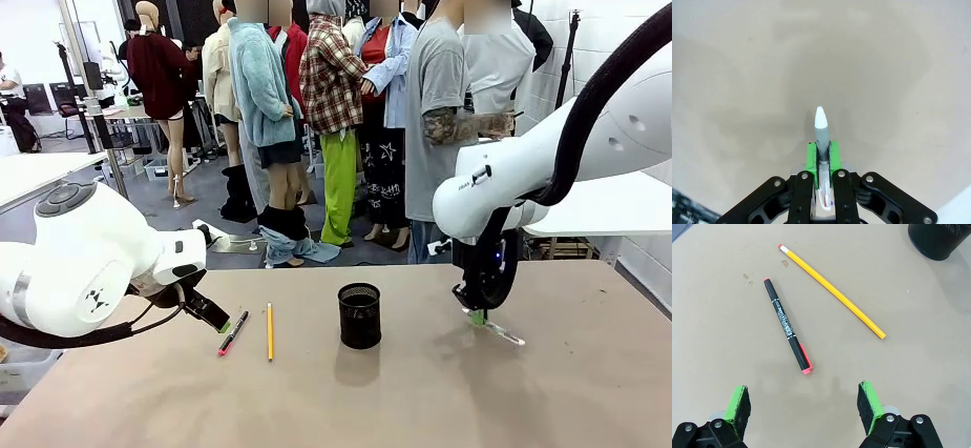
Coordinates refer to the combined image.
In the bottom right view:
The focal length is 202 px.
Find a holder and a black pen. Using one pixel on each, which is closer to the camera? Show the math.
Holder: at (943, 226), depth ≈ 16.5 cm
Black pen: at (787, 324), depth ≈ 24.8 cm
Compare the depths: 16.5 < 24.8
Closer: holder
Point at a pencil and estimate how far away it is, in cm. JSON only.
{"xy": [831, 291], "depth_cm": 24.9}
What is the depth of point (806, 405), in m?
0.242
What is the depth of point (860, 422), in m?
0.229
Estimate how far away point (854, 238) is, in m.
0.257
